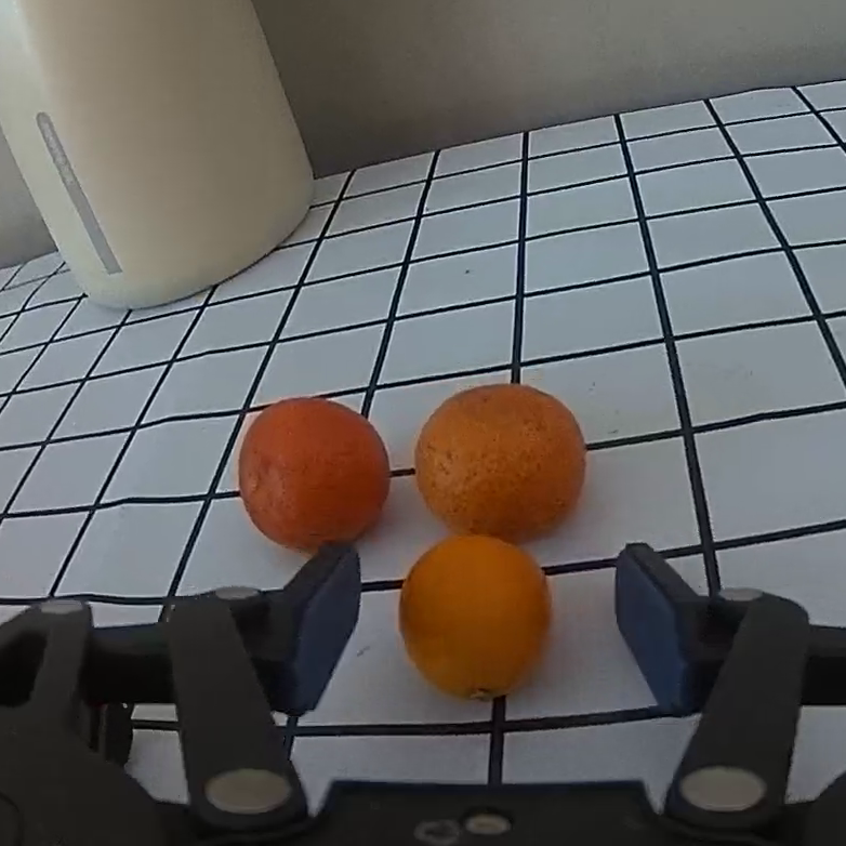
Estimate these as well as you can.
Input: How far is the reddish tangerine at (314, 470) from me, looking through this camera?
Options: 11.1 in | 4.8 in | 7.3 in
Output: 7.3 in
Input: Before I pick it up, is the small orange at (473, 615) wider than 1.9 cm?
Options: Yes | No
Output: Yes
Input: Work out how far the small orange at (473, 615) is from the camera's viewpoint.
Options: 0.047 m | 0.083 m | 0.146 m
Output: 0.146 m
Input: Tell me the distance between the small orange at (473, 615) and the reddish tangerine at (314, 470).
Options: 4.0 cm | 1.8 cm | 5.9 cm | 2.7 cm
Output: 5.9 cm
